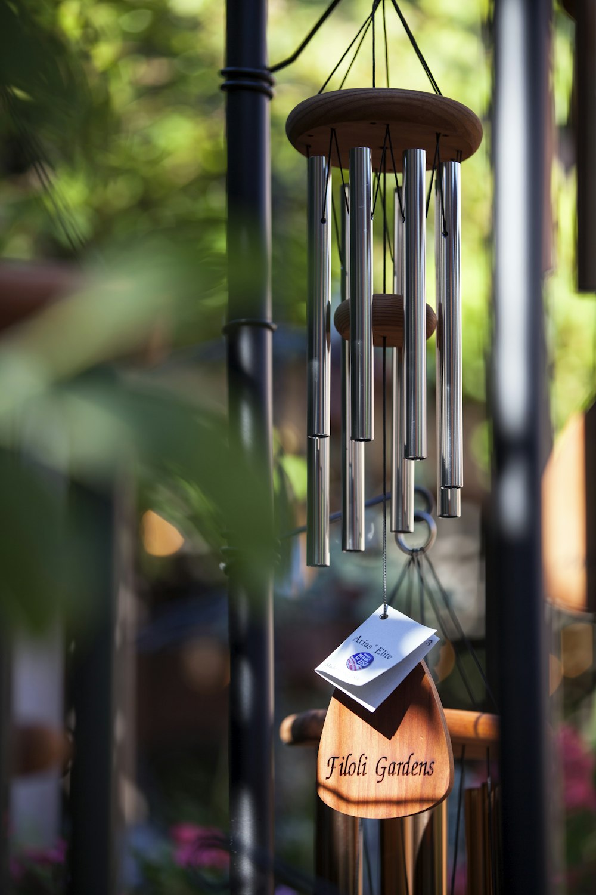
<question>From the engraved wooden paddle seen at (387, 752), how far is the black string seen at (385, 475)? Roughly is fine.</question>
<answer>196 millimetres.</answer>
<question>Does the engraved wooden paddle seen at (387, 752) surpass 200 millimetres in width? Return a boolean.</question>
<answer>False</answer>
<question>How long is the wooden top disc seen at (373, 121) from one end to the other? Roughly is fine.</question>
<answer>130 millimetres.</answer>
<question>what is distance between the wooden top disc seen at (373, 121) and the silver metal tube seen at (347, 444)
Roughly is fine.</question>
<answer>226 millimetres.</answer>
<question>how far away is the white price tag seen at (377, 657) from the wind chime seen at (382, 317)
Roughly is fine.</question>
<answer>240 millimetres.</answer>
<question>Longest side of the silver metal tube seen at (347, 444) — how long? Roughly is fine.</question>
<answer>259 millimetres.</answer>
